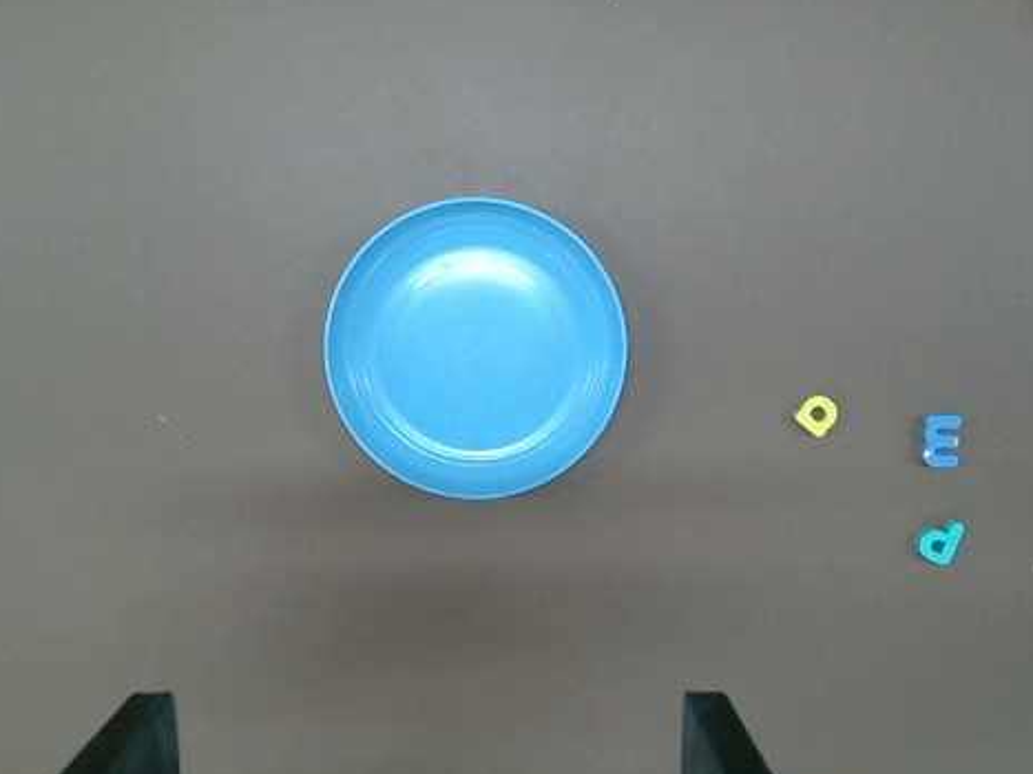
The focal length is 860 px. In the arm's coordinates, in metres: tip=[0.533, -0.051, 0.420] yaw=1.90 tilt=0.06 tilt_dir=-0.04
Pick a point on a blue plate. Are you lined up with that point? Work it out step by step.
Blue plate: at (476, 335)
Where the gripper would land: (486, 388)
Offset right in the image ~ -0.006 m
Offset up in the image ~ 0.036 m
Image right, in the arm's axes = (cos(yaw), sin(yaw)) = (cos(1.90), sin(1.90)) = (-0.323, 0.946)
Image up, in the arm's axes = (-sin(yaw), cos(yaw)) = (-0.946, -0.323)
Move = offset right * image right + offset up * image up = -0.006 * (-0.323, 0.946) + 0.036 * (-0.946, -0.323) = (-0.032, -0.017) m
Goal = tip + move = (0.533, -0.051) + (-0.032, -0.017) = (0.501, -0.068) m
Distance to move = sqrt((-0.032)**2 + (-0.017)**2) = 0.036 m
Lined up (within 0.02 m)? 0.036 >= 0.02, so no
